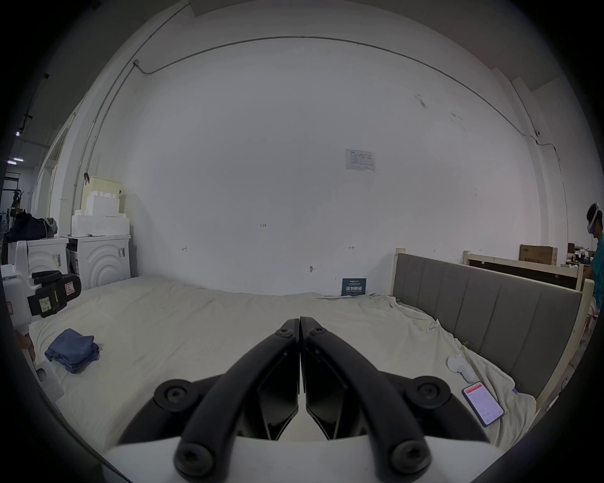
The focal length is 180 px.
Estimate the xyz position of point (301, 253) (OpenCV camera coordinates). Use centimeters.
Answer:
(-0.8, 7.6, 119.9)

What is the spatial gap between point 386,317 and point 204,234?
1280mm

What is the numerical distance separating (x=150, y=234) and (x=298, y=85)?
5.904 feet

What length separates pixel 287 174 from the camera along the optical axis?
117.8cm

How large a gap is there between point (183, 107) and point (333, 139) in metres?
1.48

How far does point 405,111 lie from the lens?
1142 millimetres

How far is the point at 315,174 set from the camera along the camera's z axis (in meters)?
1.18

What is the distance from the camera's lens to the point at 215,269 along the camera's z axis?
3.933 feet

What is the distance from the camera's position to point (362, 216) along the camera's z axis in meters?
1.19

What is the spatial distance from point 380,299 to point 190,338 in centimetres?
103.5

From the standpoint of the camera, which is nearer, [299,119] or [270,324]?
[270,324]

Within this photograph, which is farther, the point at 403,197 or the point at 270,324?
the point at 403,197

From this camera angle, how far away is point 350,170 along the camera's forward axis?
46.36 inches

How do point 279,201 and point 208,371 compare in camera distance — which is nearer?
point 208,371

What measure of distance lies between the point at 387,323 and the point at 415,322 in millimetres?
136

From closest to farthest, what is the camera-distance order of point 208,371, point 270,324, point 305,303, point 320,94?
1. point 208,371
2. point 270,324
3. point 305,303
4. point 320,94

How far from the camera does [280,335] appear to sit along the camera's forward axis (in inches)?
3.21

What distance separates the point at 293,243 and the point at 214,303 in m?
0.63

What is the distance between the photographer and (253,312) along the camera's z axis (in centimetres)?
83.8

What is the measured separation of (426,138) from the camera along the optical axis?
3.785ft

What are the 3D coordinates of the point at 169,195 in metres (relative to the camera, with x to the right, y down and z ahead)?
(-1.100, -0.382, 1.178)

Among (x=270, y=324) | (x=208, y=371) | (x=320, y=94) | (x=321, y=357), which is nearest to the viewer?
(x=321, y=357)

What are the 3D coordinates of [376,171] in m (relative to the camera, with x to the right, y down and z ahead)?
(0.543, -0.520, 1.177)
